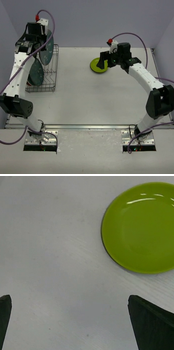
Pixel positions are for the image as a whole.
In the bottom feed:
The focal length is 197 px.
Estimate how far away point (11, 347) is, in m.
0.381
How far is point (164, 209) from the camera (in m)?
0.317
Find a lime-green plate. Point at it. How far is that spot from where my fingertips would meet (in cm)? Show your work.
Where the fingertips would meet: pixel (68, 300), depth ≈ 14.9 cm
Lime-green plate: pixel (152, 226), depth ≈ 32.0 cm
Forward = object depth − fingertip depth = 32.0 − 14.9 = 17.1 cm
Right of the fingertips ≈ 13.6 cm
Down from the fingertips ≈ -9.3 cm
Straight-line distance = √(forward² + right² + down²) = √(17.1² + 13.6² + (-9.3)²) = 23.7 cm
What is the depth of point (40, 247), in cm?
39.1
